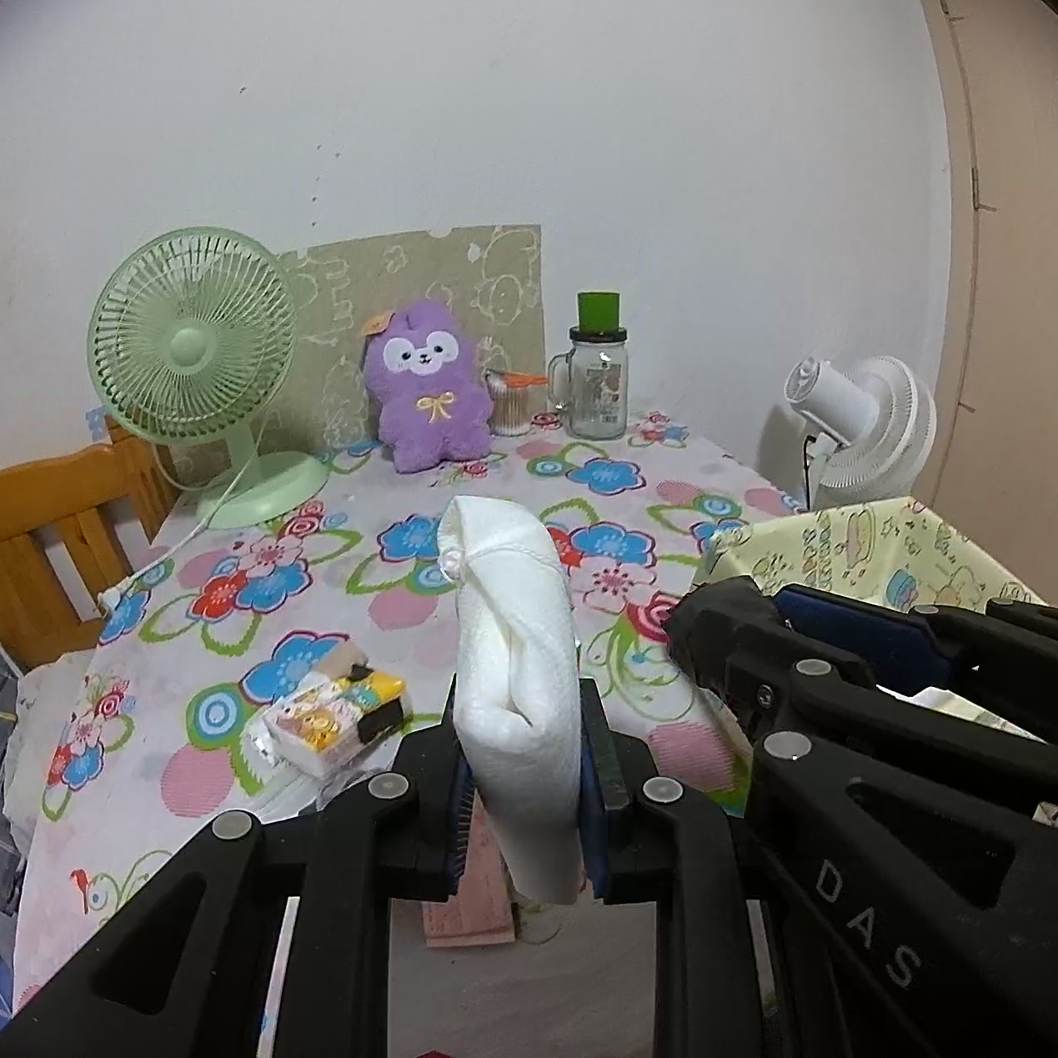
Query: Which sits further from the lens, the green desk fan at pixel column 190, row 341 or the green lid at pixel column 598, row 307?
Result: The green lid lies farther out.
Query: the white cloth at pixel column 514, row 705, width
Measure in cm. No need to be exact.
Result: Close to 2 cm.
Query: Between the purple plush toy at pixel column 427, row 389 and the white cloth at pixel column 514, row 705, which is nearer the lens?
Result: The white cloth is closer.
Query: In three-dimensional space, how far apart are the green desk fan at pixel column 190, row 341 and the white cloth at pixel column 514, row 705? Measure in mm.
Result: It's about 461 mm.
